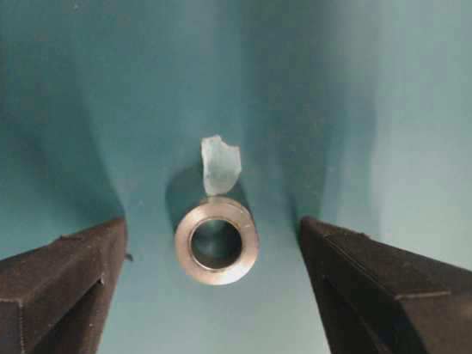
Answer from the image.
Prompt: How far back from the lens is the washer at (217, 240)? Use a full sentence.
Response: The estimated depth of the washer at (217, 240) from the camera is 17.3 cm.

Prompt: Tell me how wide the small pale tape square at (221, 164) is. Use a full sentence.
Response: For the small pale tape square at (221, 164), the width is 1.2 cm.

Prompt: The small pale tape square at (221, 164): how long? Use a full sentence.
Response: Based on the photo, the length of the small pale tape square at (221, 164) is estimated at 1.8 cm.

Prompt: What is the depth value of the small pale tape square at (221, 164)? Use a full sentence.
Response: From the lens, the small pale tape square at (221, 164) is about 16.8 cm away.

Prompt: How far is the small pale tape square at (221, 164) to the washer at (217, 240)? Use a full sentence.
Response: Measured in 3D, the distance from the small pale tape square at (221, 164) to the washer at (217, 240) is 2.4 cm.

